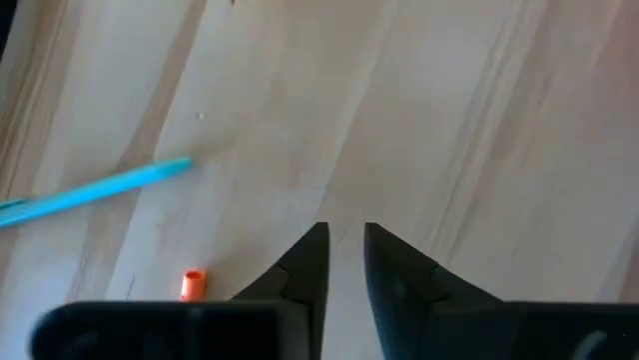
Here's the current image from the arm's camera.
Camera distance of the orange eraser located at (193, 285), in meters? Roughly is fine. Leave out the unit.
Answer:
0.16
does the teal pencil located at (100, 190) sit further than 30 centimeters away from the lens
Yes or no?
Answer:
no
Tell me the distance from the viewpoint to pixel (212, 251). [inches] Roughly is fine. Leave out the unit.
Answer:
6
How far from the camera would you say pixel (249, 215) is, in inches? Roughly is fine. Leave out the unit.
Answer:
6
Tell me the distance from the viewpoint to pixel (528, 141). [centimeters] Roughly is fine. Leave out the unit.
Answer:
15
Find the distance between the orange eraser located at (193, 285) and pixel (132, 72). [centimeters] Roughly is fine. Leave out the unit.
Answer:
11
